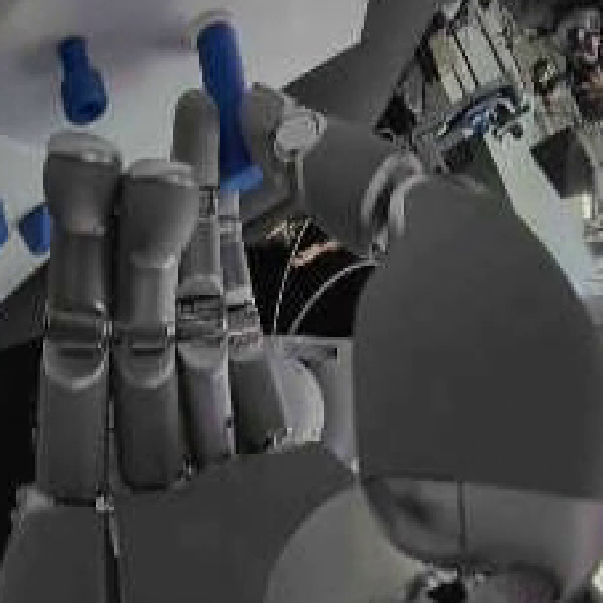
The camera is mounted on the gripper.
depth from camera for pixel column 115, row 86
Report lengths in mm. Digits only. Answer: 116
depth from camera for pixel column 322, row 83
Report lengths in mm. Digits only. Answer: 242
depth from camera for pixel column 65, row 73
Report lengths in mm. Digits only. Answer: 79
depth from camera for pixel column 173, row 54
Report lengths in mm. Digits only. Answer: 120
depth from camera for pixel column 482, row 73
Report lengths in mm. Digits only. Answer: 2547
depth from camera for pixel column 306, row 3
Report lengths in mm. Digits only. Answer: 138
